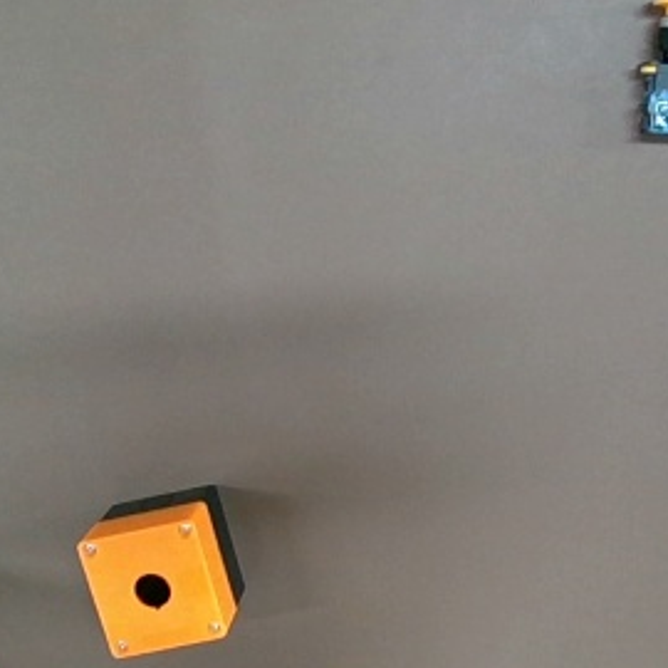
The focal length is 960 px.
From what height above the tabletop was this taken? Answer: Around 58.3 cm.
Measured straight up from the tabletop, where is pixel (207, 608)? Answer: Around 6.1 cm.
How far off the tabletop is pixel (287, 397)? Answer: Around 0.0 cm.
